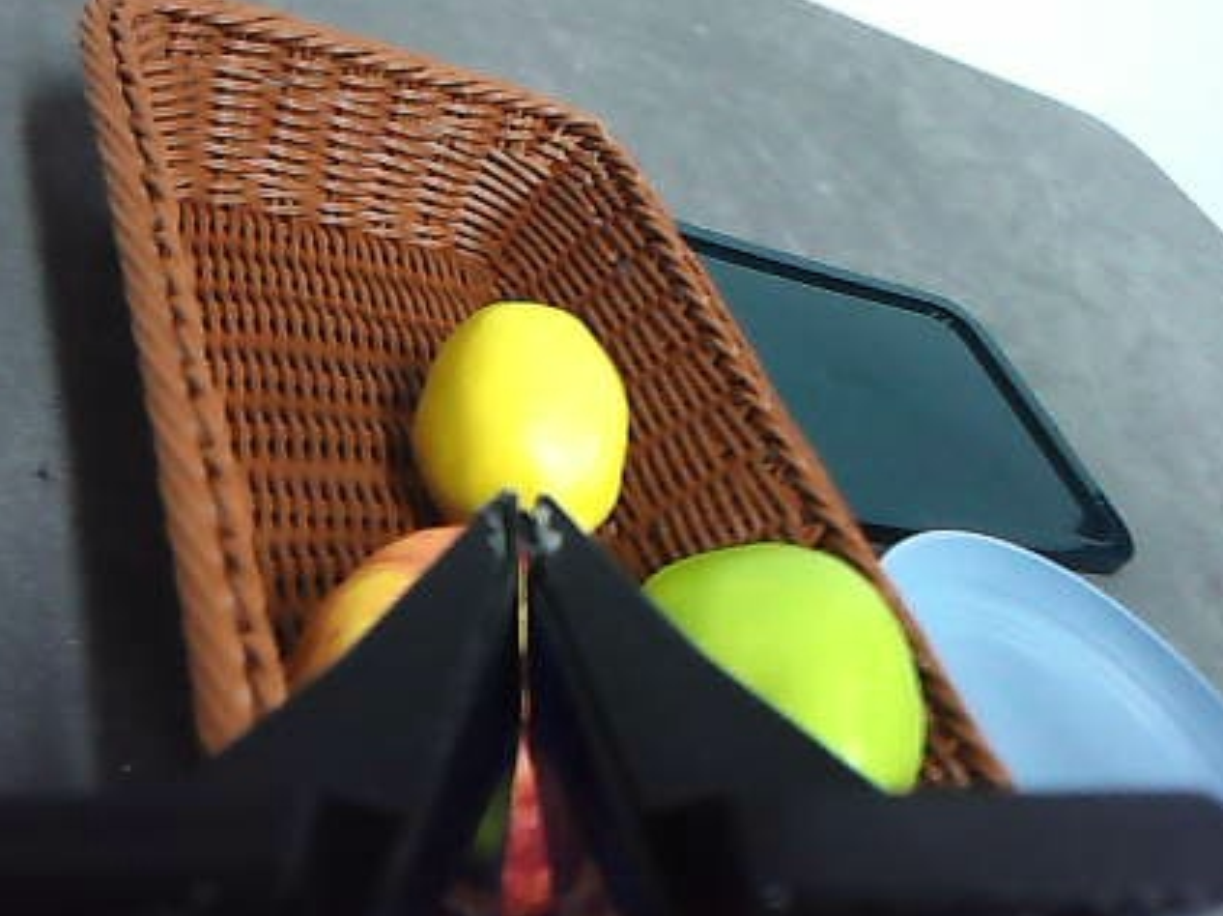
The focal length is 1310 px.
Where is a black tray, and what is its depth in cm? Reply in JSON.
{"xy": [911, 401], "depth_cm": 57.2}
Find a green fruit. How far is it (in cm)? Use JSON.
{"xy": [786, 618], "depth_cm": 28.8}
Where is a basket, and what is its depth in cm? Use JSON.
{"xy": [323, 192], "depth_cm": 43.1}
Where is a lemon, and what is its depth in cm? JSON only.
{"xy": [523, 410], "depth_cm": 32.7}
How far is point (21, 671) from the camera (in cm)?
27.5
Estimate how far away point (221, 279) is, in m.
0.383
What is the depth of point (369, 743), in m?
0.084
